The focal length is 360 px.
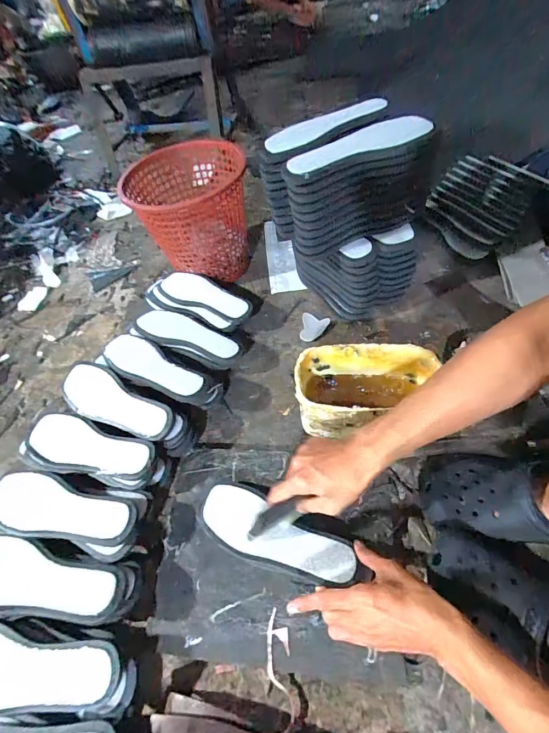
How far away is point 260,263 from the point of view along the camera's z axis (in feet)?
2.889

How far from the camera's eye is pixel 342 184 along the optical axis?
54.9cm

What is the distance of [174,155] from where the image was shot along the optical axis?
2.797 feet

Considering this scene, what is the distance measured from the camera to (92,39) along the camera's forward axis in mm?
1166

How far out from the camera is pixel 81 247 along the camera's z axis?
3.443ft

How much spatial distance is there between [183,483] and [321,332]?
383 mm

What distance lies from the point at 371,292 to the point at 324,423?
0.970 feet

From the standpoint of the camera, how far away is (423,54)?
0.565 meters

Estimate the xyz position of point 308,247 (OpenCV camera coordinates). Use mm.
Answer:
(61, -212, 631)

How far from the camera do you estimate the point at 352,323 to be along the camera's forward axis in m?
0.721

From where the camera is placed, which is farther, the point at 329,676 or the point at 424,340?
the point at 424,340

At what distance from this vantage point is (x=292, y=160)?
1.732 feet

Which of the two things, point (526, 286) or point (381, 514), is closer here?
point (381, 514)

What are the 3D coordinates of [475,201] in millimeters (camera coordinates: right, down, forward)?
(443, -363, 782)

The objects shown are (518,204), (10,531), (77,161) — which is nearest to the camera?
(10,531)

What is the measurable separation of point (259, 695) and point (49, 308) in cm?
89.7

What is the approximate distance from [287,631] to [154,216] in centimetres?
69.9

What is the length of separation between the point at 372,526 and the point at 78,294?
2.843 ft

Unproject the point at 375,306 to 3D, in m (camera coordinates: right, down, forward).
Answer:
(0.200, -0.118, 0.705)

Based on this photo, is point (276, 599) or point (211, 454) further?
point (211, 454)

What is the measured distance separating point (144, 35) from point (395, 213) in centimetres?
115.6

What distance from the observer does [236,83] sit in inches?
49.96

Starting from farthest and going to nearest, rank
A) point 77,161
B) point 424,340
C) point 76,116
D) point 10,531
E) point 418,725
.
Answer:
point 76,116 > point 77,161 > point 424,340 > point 10,531 > point 418,725
